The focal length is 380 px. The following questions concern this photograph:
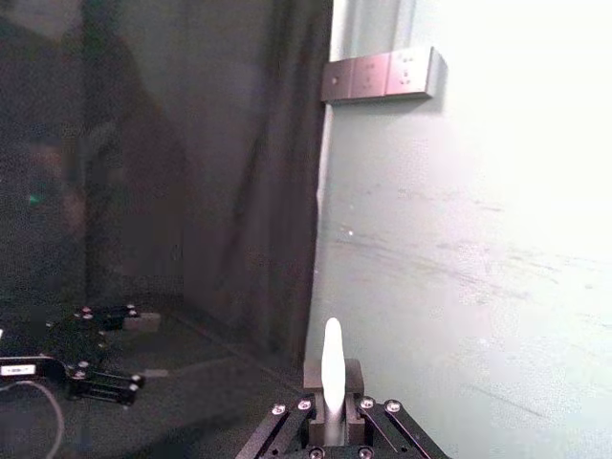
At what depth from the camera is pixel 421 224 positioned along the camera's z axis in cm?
75.9

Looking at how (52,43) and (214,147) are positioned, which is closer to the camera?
(52,43)

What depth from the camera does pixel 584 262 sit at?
0.58 m

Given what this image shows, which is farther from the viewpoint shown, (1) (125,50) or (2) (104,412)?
(1) (125,50)

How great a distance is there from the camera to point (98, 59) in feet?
2.27

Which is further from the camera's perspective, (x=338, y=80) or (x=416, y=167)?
(x=338, y=80)

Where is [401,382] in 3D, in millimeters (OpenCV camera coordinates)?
(202, 320, 790)

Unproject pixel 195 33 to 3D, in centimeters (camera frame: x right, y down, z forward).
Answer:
(-22.5, -40.2, 76.5)

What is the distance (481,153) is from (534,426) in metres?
0.47

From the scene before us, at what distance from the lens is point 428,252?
74.8 cm

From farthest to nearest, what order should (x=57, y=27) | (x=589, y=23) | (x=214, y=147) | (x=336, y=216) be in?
(x=336, y=216) → (x=214, y=147) → (x=57, y=27) → (x=589, y=23)

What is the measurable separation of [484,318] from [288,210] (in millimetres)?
475

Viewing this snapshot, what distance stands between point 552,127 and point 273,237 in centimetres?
59.4

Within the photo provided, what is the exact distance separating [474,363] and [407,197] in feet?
1.12

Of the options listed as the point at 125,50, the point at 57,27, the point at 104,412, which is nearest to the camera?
the point at 104,412

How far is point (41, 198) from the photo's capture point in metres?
0.69

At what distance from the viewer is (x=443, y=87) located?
72.5 centimetres

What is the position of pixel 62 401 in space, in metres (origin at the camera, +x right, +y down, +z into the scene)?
(-0.282, 0.199, 0.433)

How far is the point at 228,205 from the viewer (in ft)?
2.85

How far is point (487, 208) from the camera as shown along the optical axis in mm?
674

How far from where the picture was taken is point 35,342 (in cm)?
31.6

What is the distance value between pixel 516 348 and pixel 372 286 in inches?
11.83

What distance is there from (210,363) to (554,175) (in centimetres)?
61.6
